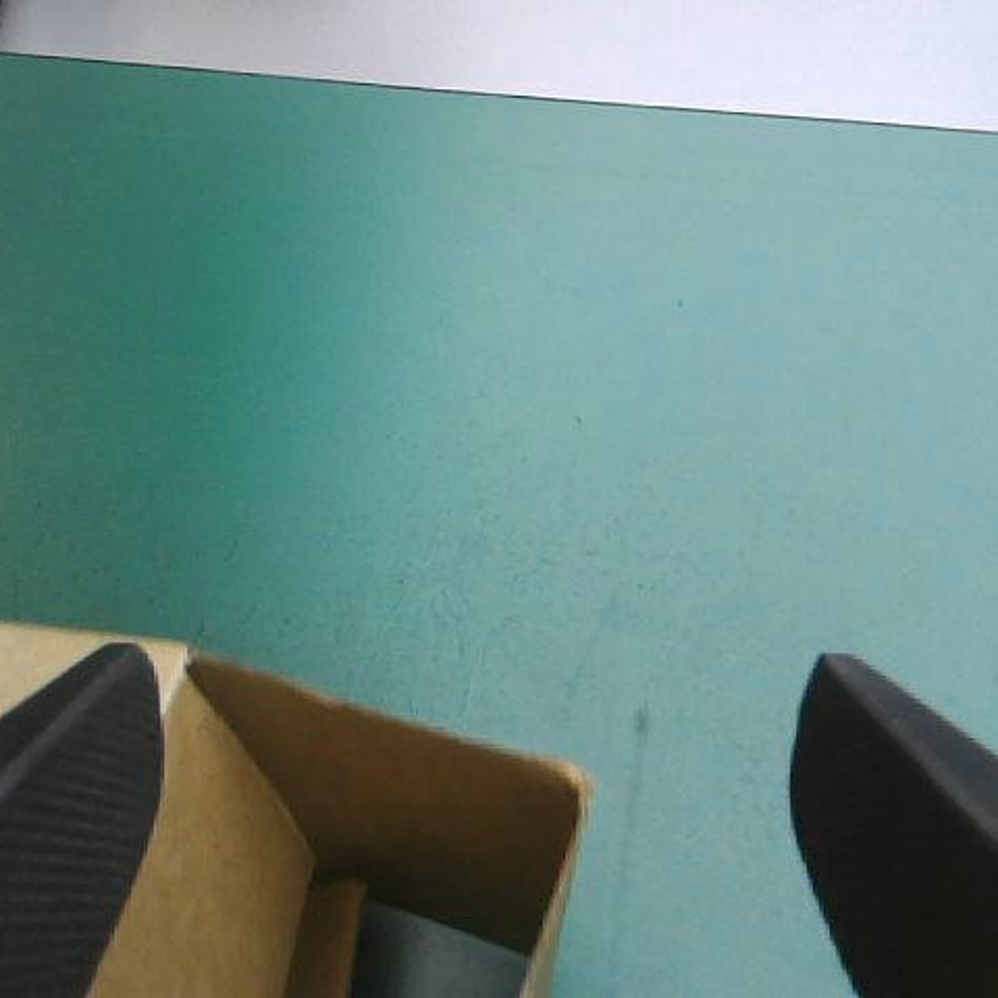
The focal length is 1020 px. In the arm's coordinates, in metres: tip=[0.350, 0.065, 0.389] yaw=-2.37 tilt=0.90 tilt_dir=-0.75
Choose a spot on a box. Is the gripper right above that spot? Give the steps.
Box: at (369, 799)
Where the gripper would land: (504, 961)
Error right in the image ≈ -0.039 m
Error up in the image ≈ 0.034 m
Image right, in the arm's axes = (cos(yaw), sin(yaw)) = (cos(-2.37), sin(-2.37)) = (-0.717, -0.697)
Image up, in the arm's axes = (-sin(yaw), cos(yaw)) = (0.697, -0.717)
Move = error right * image right + error up * image up = -0.039 * (-0.717, -0.697) + 0.034 * (0.697, -0.717) = (0.052, 0.003) m
New position = tip + move = (0.350, 0.065) + (0.052, 0.003) = (0.402, 0.068) m
Distance to move = sqrt(0.052^2 + 0.003^2) = 0.052 m
Lined up (within 0.02 m)? 0.052 >= 0.02, so no
